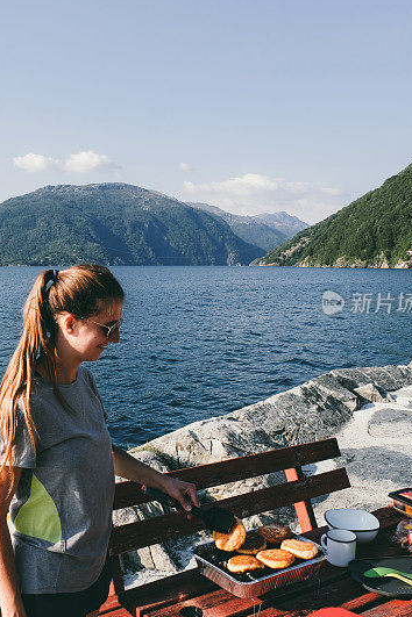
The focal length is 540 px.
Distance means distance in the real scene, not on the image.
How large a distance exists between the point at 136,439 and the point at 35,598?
46.4ft

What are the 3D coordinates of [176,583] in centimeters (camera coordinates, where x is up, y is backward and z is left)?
(-142, -279, 15)

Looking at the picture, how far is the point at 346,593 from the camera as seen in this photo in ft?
8.70

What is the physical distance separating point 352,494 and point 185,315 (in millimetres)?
44031

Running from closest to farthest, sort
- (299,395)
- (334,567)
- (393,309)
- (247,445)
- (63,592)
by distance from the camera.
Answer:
(63,592) → (334,567) → (247,445) → (299,395) → (393,309)

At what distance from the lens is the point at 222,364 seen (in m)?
26.9

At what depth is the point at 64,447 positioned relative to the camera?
80.0 inches

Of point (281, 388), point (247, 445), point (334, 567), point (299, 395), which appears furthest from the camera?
point (281, 388)

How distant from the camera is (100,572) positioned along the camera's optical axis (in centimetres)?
222

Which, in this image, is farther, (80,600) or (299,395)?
(299,395)

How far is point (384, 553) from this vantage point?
3030mm

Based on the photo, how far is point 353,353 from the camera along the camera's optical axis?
30.2 meters

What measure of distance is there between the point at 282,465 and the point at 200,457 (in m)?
3.04

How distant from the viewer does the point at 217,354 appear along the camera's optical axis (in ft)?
96.7

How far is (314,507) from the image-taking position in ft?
19.9

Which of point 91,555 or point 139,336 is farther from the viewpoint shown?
point 139,336

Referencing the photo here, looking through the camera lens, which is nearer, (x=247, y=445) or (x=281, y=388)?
(x=247, y=445)

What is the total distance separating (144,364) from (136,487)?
79.5 feet

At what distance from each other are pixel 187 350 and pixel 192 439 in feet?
79.5

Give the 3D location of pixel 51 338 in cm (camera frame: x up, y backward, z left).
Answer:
(-12, -212, 61)

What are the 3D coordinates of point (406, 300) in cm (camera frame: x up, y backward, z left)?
(86, -6251, -2297)

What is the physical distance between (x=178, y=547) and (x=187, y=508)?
269 cm

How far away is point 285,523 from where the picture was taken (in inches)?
229
